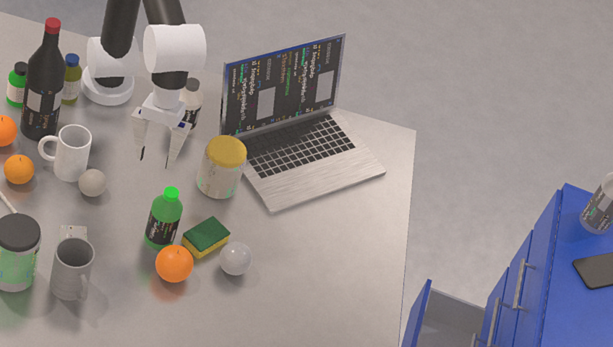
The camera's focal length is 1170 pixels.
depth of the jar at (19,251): 2.11 meters
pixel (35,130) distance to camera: 2.44 meters
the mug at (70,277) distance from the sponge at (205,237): 0.32 meters
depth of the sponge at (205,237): 2.37 meters
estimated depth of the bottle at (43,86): 2.34 meters
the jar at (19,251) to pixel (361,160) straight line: 0.86 meters
